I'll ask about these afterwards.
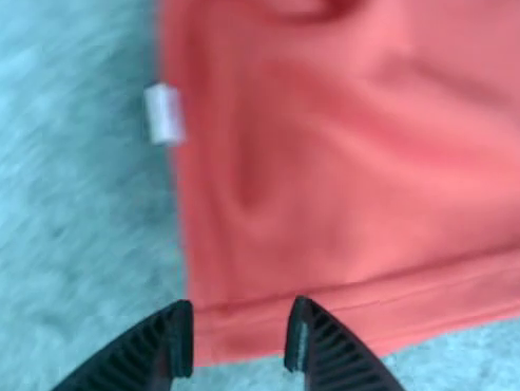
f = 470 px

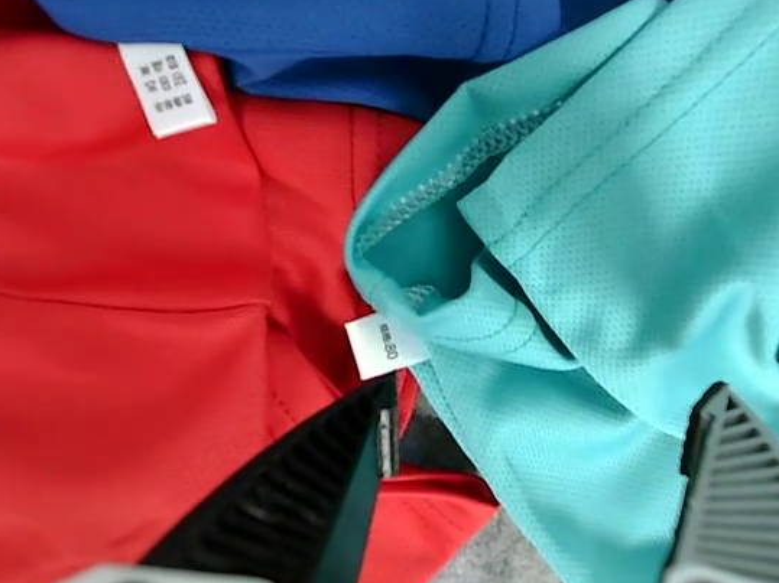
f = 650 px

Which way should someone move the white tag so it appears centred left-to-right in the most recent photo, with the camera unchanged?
Right.
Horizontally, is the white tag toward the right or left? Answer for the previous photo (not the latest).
Left.
